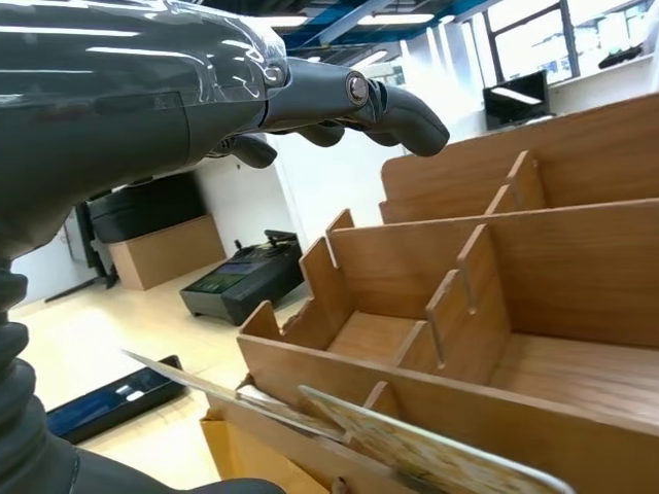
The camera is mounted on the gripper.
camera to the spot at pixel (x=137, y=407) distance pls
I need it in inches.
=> I'd say 13.5 inches.
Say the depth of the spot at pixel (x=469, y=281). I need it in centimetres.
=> 16.3 centimetres, roughly.
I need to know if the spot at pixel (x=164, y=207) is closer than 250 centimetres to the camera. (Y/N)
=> Y
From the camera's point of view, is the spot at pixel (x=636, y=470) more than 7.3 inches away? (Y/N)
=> N
